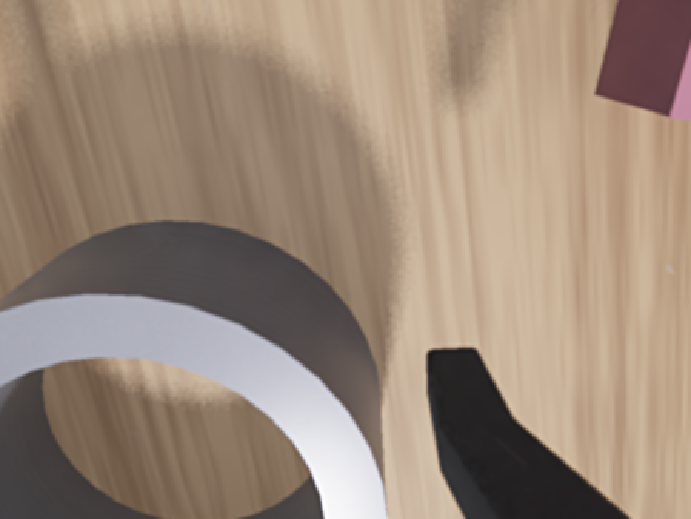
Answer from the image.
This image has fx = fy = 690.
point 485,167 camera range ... 16 cm
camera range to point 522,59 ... 15 cm
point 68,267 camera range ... 14 cm
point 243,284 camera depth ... 14 cm
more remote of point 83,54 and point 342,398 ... Point 83,54
